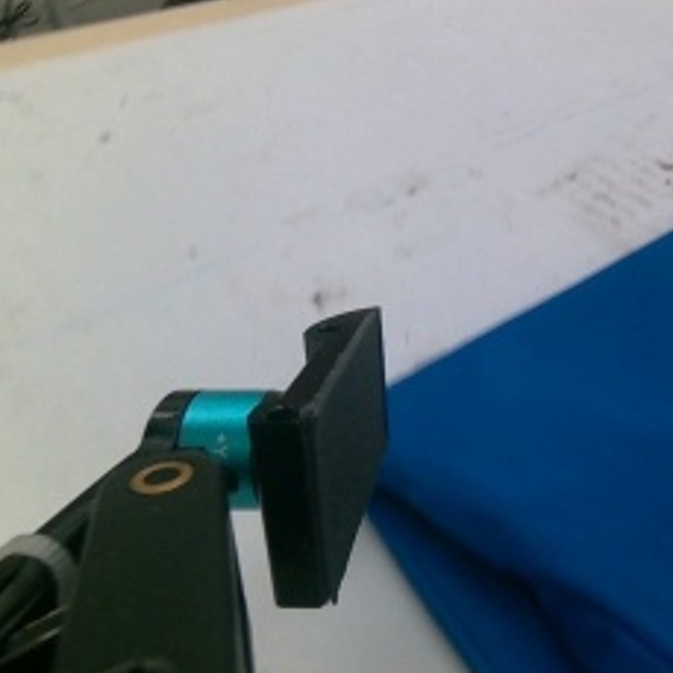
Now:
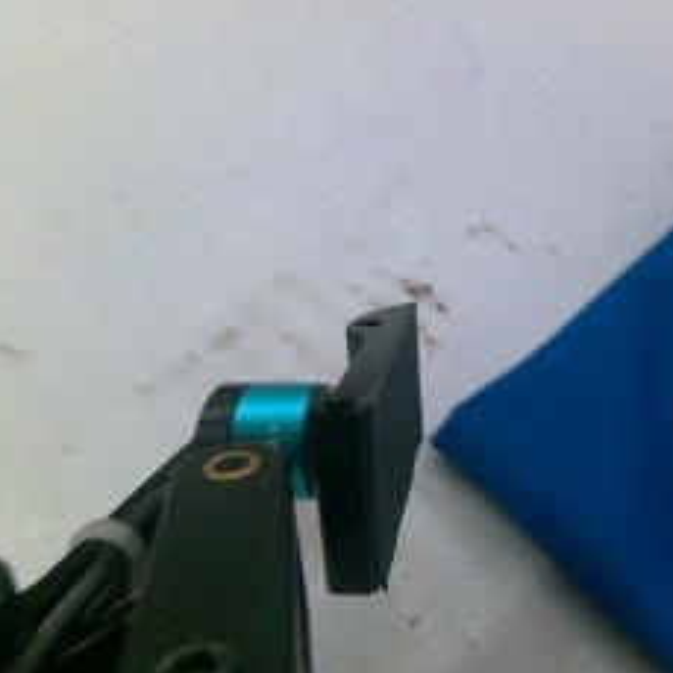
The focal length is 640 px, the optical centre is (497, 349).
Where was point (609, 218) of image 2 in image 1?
out of view
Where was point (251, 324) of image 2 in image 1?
[581, 174]
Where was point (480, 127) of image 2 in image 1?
out of view
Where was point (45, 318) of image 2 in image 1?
[484, 163]
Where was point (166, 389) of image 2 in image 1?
[547, 194]
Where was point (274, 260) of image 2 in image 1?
[588, 148]
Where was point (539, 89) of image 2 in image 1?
out of view
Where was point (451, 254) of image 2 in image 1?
out of view
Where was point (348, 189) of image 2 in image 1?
[621, 120]
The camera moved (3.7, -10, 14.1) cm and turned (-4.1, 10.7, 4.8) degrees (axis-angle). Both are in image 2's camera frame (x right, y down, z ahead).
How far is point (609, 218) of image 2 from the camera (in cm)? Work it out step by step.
Match in image 1: out of view, so can't triangulate
Depth by eye ≈ 20.7 cm
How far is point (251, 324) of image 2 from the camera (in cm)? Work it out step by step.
Match in image 1: (581, 174)
Lens distortion: small
Without the rotation = (581, 174) rotated by (4.1, -10.7, -4.8) degrees = (444, 123)
Shift in y = 123 − 324 = -201 px
Pixels from centre = 123 − 349 = -226 px
Depth = (focal length × move down − pixels from centre × move ahead) ÷ shift = (640 × (-10) − (-226) × 14.1) ÷ (-201) = (-6400 − (-3186.6)) ÷ (-201) = -3213.4 ÷ (-201) = 16.0 cm
